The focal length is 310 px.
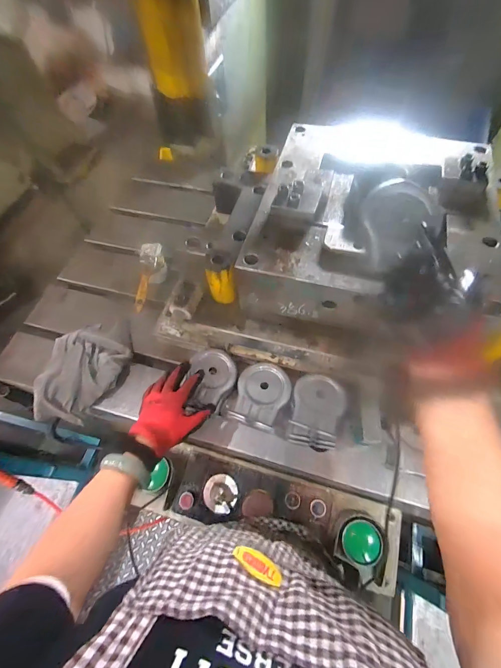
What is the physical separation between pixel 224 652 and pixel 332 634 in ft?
0.254

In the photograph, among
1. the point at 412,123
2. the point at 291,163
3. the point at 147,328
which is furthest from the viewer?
the point at 412,123

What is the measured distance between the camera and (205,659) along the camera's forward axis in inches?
7.61

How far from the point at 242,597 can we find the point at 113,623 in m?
0.091

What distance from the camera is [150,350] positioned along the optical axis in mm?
706

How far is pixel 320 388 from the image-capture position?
57.4 centimetres

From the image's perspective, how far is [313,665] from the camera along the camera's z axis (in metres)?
0.204

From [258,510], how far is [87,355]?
45.7 centimetres

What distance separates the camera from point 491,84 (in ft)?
3.596

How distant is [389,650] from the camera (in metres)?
0.220

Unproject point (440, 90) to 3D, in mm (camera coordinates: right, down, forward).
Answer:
(787, -1009, 1267)

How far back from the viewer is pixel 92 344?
0.644 meters

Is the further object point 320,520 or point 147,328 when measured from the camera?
point 147,328

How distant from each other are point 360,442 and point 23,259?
2.024m

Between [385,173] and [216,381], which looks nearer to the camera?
[385,173]

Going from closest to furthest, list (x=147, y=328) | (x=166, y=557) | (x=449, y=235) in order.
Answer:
(x=166, y=557) → (x=449, y=235) → (x=147, y=328)

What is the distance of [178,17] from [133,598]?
0.451m

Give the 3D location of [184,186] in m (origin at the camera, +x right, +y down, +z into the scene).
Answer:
(-0.209, -0.469, 0.970)

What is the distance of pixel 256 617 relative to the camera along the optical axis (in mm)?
229

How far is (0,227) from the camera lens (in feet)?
5.656

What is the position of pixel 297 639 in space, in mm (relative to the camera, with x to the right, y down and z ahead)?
(34, 220, 219)

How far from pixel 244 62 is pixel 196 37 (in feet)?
3.572

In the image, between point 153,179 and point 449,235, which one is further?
point 153,179
